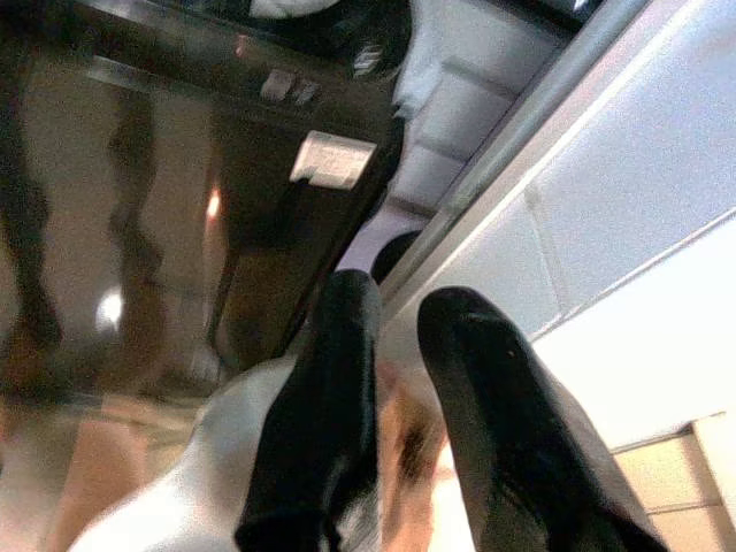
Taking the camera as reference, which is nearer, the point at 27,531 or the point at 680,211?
the point at 680,211

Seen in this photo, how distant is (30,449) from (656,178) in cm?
98.3

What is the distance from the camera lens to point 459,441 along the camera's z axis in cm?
7.8

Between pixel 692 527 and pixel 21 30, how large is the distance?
2.089 feet

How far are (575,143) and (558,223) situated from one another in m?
0.056

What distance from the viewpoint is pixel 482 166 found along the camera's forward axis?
1.302 ft

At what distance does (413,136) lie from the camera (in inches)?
16.47

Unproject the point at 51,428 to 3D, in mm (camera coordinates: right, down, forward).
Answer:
(-553, 281, 819)

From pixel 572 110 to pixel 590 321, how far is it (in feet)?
0.465

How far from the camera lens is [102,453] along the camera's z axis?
81.6 centimetres

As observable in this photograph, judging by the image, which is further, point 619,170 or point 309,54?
point 309,54

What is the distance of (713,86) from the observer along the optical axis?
22.8 centimetres

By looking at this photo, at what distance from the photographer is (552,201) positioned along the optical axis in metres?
0.325

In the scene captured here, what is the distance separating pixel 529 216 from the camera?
346 millimetres

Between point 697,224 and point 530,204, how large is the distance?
13.6 cm

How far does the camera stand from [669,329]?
25.8cm

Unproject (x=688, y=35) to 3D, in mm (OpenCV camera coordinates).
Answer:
(172, -124, 247)

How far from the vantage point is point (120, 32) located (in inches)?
13.02

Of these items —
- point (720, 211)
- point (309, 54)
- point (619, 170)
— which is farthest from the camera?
point (309, 54)

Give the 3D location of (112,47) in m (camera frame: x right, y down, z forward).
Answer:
(-0.185, -0.162, 0.340)

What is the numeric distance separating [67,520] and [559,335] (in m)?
0.854

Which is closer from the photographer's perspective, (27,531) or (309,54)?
(309,54)

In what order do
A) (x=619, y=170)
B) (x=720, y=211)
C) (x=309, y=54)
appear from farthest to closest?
1. (x=309, y=54)
2. (x=619, y=170)
3. (x=720, y=211)
